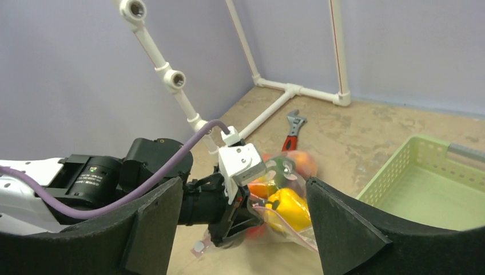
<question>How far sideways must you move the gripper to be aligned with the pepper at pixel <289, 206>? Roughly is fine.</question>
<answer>8 cm right.</answer>
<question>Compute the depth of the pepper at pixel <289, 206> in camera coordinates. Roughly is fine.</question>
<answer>About 44 cm.</answer>
